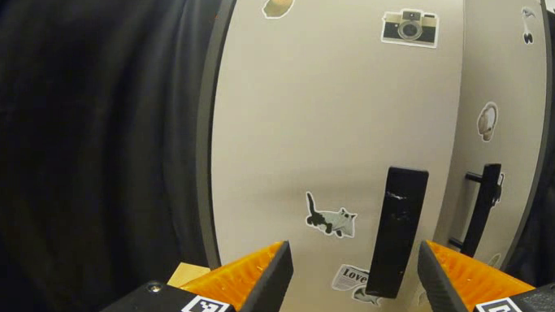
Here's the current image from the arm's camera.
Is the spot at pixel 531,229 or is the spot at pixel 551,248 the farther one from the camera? spot at pixel 531,229
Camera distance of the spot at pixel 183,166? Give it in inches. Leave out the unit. 29.7
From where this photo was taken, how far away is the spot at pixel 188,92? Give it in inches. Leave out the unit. 28.8
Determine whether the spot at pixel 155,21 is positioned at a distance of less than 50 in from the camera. yep
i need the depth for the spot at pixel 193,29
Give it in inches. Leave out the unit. 27.3
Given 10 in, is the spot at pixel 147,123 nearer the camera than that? nope
